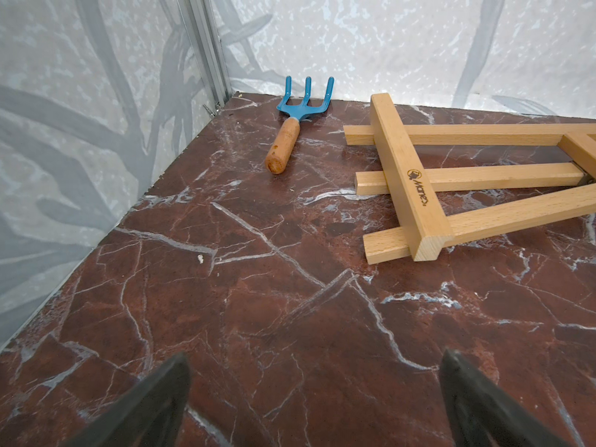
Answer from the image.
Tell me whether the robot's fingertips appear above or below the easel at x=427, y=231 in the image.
In the image, the robot's fingertips are below the easel at x=427, y=231.
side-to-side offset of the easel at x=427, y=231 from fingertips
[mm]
Roughly 73 mm to the right for the easel at x=427, y=231.
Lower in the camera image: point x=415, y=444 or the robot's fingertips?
Point x=415, y=444 is lower in the camera image.
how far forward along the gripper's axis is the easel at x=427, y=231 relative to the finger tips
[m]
Around 0.077 m forward.
